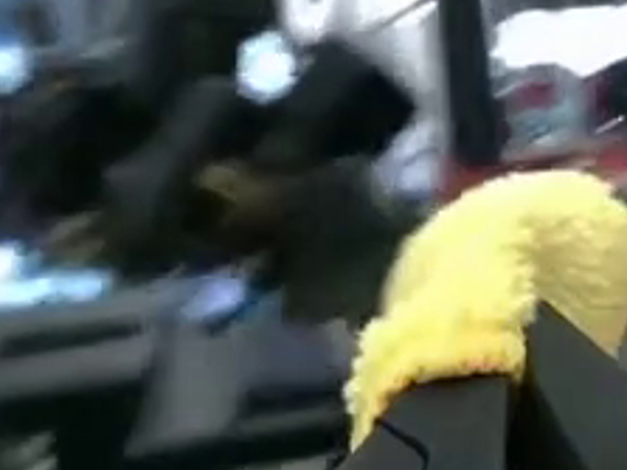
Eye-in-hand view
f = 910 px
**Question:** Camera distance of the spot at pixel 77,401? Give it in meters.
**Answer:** 0.992

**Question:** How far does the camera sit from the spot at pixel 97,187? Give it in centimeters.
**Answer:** 45.0

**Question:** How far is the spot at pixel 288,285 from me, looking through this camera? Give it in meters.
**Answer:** 0.347

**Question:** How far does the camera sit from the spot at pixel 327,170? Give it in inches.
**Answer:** 13.6

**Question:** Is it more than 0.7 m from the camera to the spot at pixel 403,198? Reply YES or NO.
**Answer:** NO

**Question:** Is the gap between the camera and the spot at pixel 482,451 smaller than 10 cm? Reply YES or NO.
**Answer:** YES

